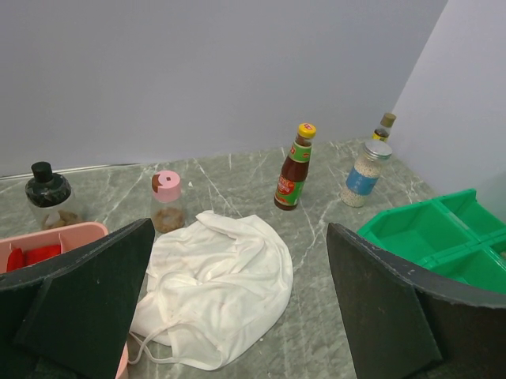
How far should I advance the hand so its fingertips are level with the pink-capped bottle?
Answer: 23.8 centimeters.
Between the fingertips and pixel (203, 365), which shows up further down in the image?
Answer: Pixel (203, 365).
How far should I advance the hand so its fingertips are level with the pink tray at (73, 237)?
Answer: 15.5 centimeters.
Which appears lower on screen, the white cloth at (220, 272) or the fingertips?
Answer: The white cloth at (220, 272).
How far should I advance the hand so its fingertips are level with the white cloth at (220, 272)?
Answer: 13.8 centimeters.
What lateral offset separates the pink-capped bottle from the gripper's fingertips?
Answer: Left: 14.4 centimeters.
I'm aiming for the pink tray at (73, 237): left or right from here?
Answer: Left.
